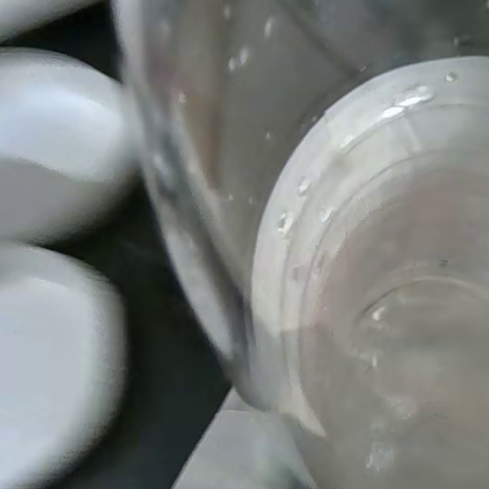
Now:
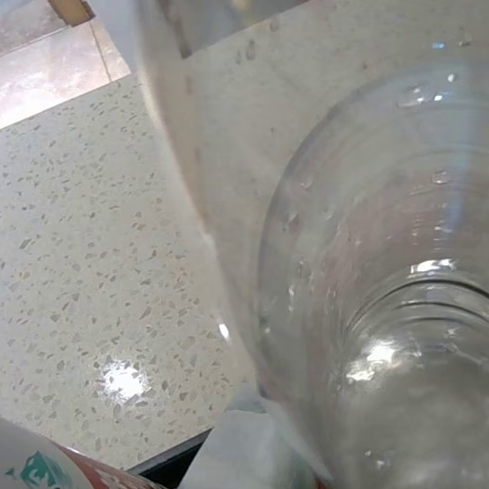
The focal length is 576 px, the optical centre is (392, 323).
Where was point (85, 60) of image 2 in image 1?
out of view
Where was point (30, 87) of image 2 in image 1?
out of view
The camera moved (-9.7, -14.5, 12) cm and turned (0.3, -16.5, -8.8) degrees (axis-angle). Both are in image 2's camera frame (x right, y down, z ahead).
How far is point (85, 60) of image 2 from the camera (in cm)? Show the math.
In image 1: out of view, so can't triangulate
Depth ≈ 190.9 cm
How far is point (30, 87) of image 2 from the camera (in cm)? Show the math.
In image 1: out of view, so can't triangulate
Depth ≈ 189.1 cm
